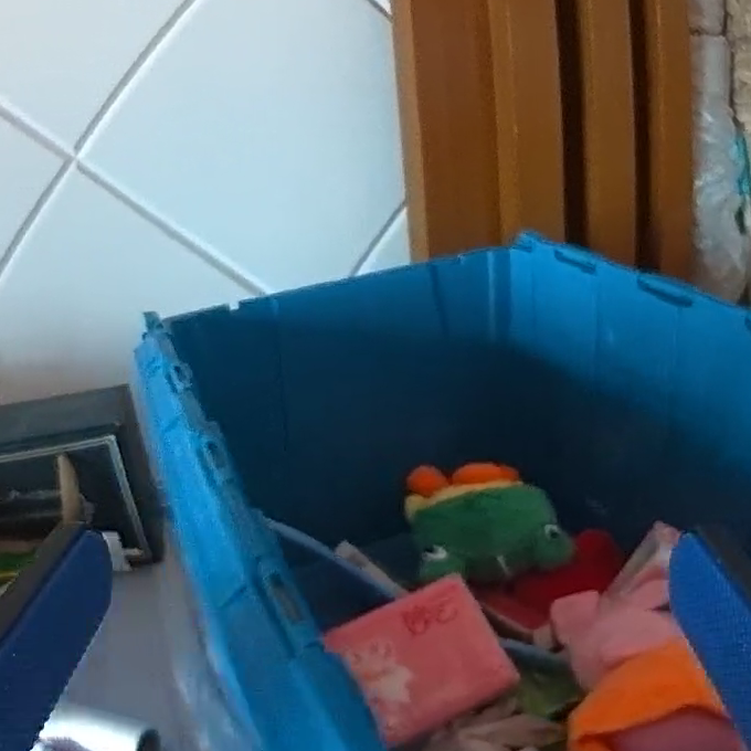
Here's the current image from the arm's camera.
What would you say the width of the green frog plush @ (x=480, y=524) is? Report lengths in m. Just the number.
0.123
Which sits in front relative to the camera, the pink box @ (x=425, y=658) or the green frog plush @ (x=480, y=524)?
pink box
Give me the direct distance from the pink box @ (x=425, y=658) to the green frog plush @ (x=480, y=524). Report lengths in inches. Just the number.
6.2
